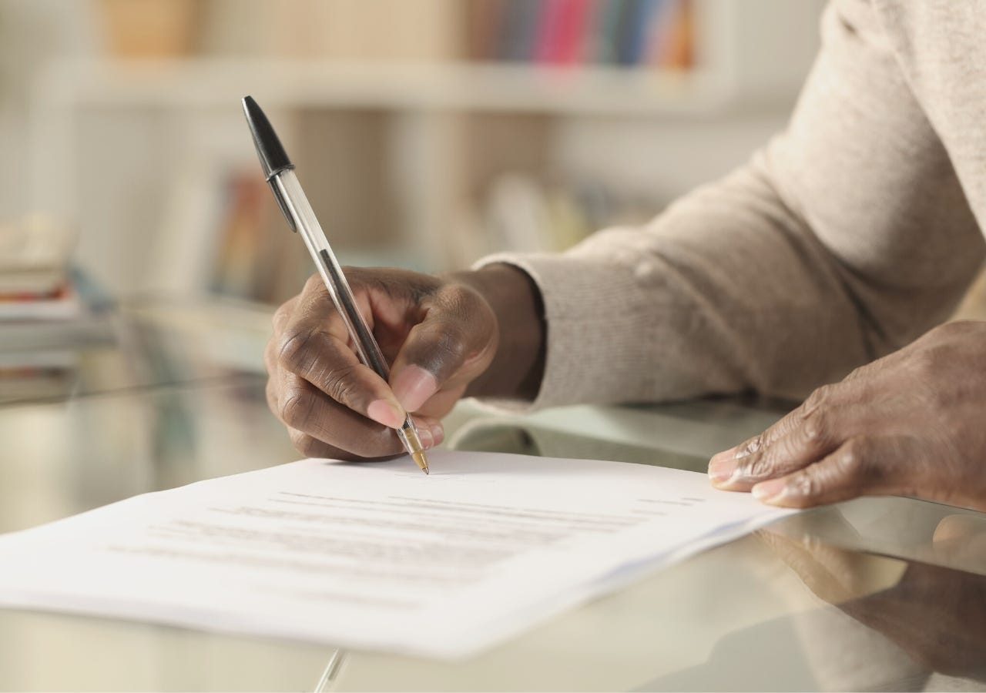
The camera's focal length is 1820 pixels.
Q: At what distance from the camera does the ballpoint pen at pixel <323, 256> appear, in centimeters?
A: approximately 67.0 centimeters
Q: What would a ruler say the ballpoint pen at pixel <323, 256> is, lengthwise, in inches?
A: approximately 6.1 inches
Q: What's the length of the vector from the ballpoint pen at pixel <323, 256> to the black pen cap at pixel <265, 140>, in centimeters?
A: approximately 5.0 centimeters
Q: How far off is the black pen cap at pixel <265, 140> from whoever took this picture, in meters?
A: approximately 0.679 meters
